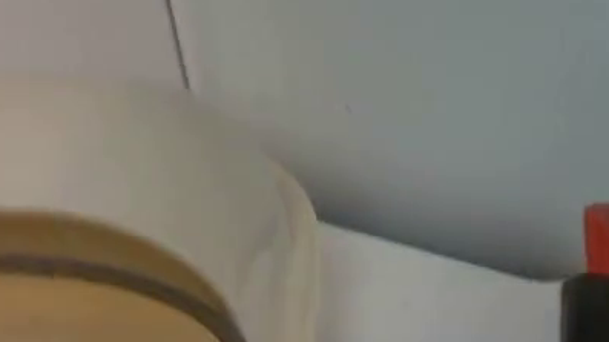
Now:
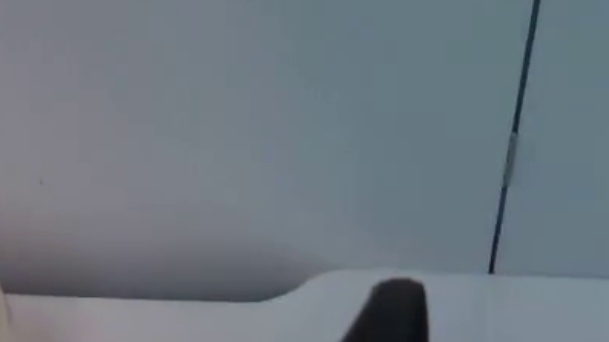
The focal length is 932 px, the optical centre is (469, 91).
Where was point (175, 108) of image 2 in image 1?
[502, 50]
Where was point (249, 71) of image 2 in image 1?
[594, 24]
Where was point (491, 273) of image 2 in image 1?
out of view
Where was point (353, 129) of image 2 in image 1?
out of view
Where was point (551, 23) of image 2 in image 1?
out of view
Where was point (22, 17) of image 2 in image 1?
out of view
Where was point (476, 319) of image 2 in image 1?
out of view
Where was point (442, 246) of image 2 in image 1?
out of view
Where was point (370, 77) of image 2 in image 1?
out of view
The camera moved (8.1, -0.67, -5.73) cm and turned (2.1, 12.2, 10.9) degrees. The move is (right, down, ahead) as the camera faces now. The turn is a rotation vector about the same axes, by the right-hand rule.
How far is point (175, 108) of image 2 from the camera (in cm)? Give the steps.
Same point in image 1: (502, 50)
Lens distortion: small
With the camera's turn undone = (502, 50) rotated by (-2.1, -12.2, -10.9) degrees = (298, 97)
Disparity in x = 298 - 175 = 123 px
Pixels from centre = 298 - 469 = -171 px
Depth = (focal length * move right - pixels from centre * move ahead) / disparity = (932 * 8.1 - (-171) * (-5.73)) / 123 = (7549.2 - 979.83) / 123 = 6569.37 / 123 = 53.4 cm
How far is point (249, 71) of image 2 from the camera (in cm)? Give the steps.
Same point in image 1: (594, 24)
Lens distortion: small
With the camera's turn undone = (594, 24) rotated by (-2.1, -12.2, -10.9) degrees = (384, 55)
Disparity in x = 384 - 249 = 135 px
Pixels from centre = 384 - 469 = -85 px
Depth = (focal length * move right - pixels from centre * move ahead) / disparity = (932 * 8.1 - (-85) * (-5.73)) / 135 = (7549.2 - 487.05) / 135 = 7062.15 / 135 = 52.3 cm
